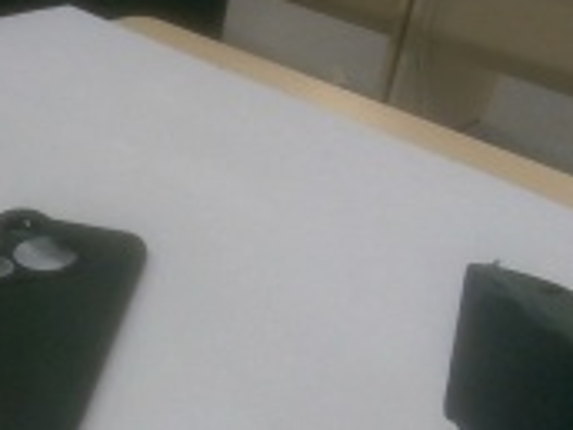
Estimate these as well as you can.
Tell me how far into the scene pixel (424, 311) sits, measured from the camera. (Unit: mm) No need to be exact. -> ~348 mm
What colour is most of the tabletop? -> White or light grey
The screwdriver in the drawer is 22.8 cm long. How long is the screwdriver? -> The screwdriver is 22.8 cm long.
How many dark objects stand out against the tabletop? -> There are two dark objects.
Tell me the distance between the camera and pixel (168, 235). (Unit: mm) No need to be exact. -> ~365 mm
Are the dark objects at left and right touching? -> No, they're apart
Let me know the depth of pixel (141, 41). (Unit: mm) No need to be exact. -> ~601 mm
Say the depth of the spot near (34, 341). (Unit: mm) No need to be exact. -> ~264 mm
